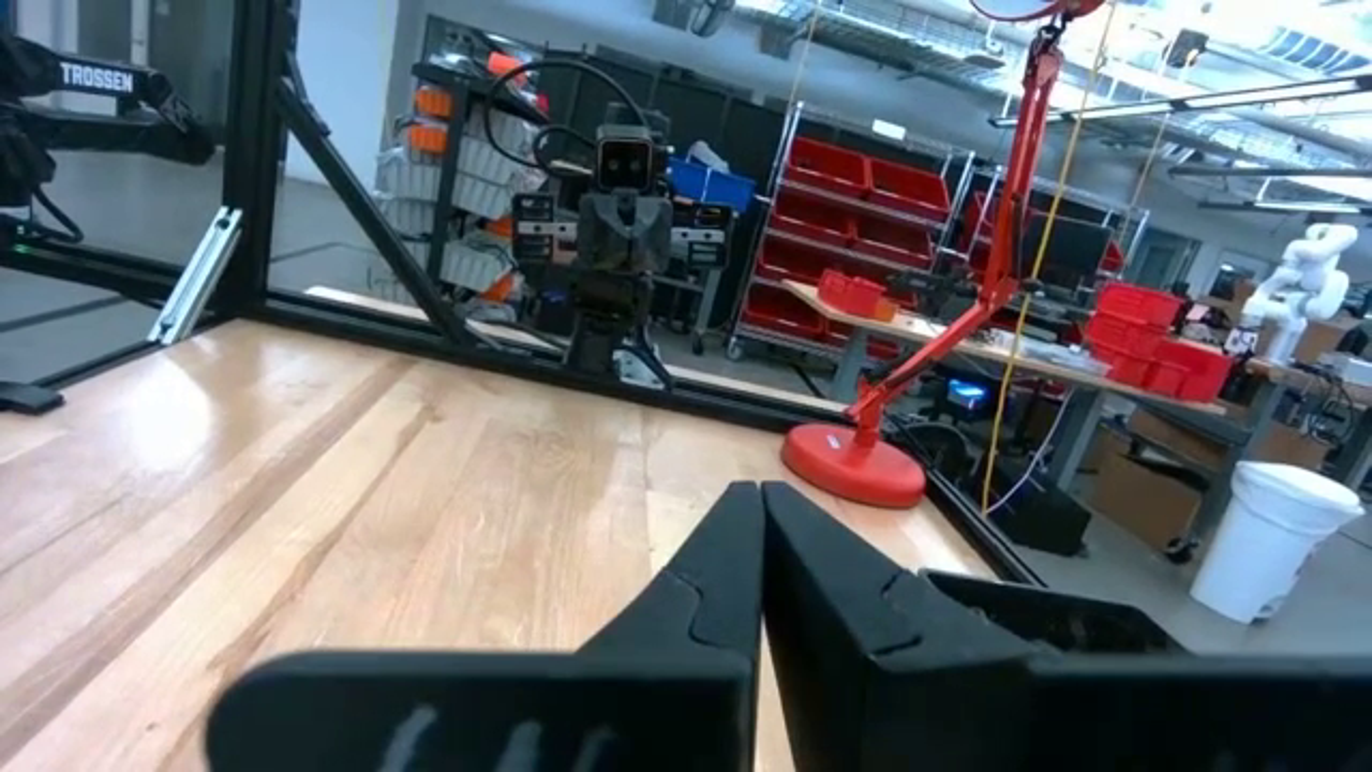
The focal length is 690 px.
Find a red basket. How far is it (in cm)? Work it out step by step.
Location: (826, 168)
Edges: (789, 156), (869, 178)
Size in the image = sqrt((869 - 789)^2 + (178 - 156)^2) = 83 px
Actual size ≈ 54.5 cm
Distance from the camera = focal length * actual size / size in the image = 690 * 54.5 / 83 = 453.1 cm
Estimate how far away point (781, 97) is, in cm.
497.3
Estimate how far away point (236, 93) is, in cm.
63.6
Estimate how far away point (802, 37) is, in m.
4.900
